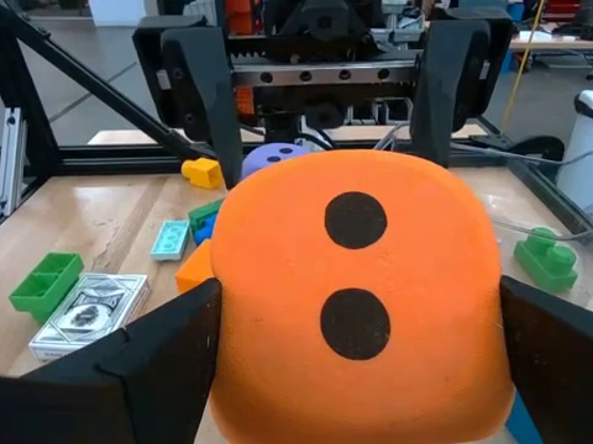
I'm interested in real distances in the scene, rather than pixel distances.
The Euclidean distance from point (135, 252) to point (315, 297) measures 0.421 m.
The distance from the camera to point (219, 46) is 0.180 m.
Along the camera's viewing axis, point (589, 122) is 1.645 m out.
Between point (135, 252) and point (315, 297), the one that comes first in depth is point (315, 297).
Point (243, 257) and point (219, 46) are 0.119 m apart.
